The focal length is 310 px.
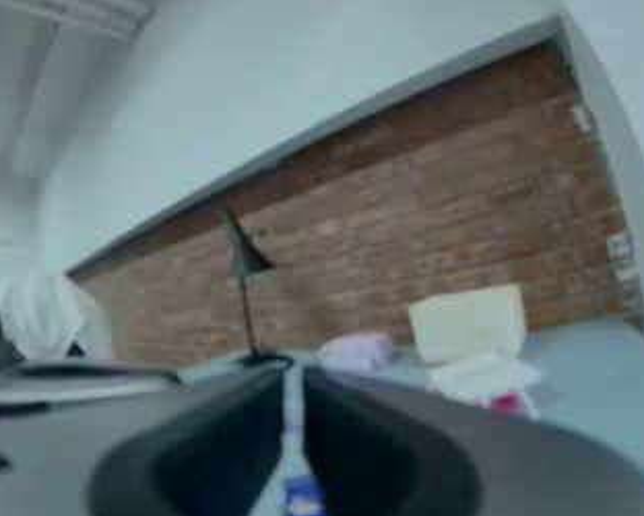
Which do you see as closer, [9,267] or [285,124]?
[285,124]

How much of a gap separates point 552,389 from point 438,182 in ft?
1.786

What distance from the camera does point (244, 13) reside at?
0.940 m

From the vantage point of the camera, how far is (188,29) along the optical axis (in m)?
1.138

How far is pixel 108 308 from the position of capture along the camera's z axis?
2077 millimetres

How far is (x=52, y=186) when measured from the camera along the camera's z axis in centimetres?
273.4

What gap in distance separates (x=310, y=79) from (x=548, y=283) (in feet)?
2.704

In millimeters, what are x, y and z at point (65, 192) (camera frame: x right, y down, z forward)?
(-2458, -561, 2343)

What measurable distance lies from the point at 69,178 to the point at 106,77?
109.7 cm

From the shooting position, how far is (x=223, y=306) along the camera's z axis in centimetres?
127.3

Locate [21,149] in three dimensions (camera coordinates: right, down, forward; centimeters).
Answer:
(-368.0, -122.6, 263.5)

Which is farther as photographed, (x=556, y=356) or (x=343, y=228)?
(x=343, y=228)

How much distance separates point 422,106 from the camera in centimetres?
77.7

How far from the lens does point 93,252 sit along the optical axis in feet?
6.109

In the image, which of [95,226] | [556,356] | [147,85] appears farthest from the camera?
[95,226]

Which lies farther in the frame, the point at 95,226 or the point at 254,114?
the point at 95,226

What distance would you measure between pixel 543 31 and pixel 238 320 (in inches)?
52.86

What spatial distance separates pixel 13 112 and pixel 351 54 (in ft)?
12.341

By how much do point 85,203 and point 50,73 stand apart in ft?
4.244

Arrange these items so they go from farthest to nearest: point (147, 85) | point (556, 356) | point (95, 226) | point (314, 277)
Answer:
point (95, 226), point (147, 85), point (314, 277), point (556, 356)

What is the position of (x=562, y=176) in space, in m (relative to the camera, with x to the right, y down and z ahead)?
(0.562, -0.170, 0.616)

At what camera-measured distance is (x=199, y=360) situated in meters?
1.400

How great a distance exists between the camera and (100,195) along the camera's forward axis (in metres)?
1.752
